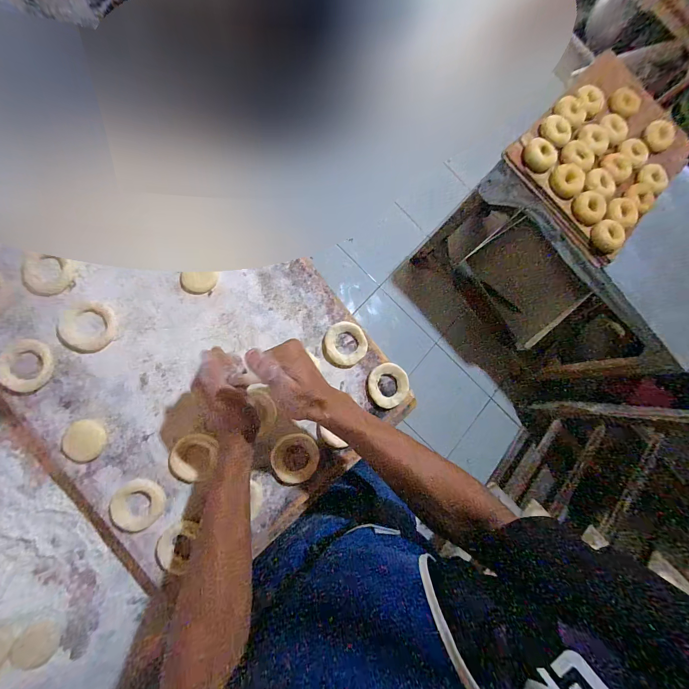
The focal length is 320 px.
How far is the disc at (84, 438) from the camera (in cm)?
39.7
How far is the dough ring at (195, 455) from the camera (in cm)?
41.0
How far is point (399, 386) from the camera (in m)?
0.48
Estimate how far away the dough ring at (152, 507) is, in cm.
39.4
